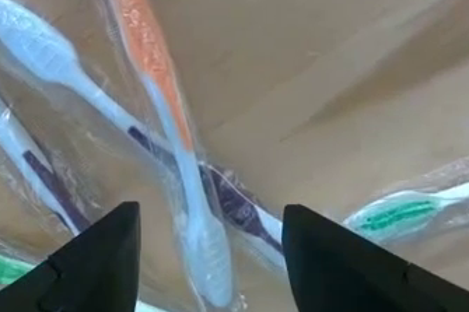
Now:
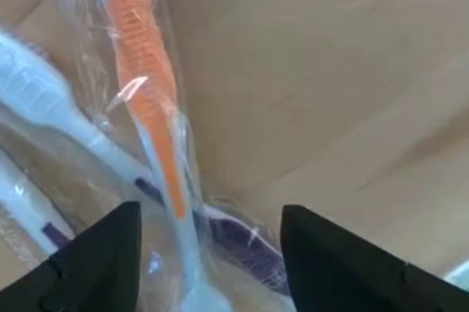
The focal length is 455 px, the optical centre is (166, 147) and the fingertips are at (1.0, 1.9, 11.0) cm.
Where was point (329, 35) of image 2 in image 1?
[258, 9]
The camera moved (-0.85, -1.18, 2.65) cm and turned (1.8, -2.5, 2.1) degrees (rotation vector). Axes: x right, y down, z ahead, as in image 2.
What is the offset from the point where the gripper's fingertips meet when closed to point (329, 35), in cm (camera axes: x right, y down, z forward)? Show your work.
Same point in image 1: (258, 9)
Lens distortion: small
Without the rotation = (258, 9) rotated by (-1.8, 2.5, -2.1) degrees = (273, 20)
Disparity in x = 273 - 329 = -56 px
Pixels from centre = 273 - 166 = 107 px
Depth = (focal length * move right - pixels from centre * move ahead) / disparity = (455 * (-0.85) - 107 * 2.65) / (-56) = (-386.75 - 283.55) / (-56) = -670.3 / (-56) = 12.0 cm
Right of the camera = (x - centre x) * depth / focal length = (329 - 166) * 12.0 / 455 = 4.3 cm
Down from the camera = (y - centre y) * depth / focal length = (35 - 147) * 12.0 / 455 = -3.0 cm
From the fingertips = (right, down, depth) - fingertips = (4.3, -3.0, 12.0) - (1.0, 1.9, 11.0) = (3.3, -4.9, 1.0) cm
If I closed now, would that point be between the fingertips? no
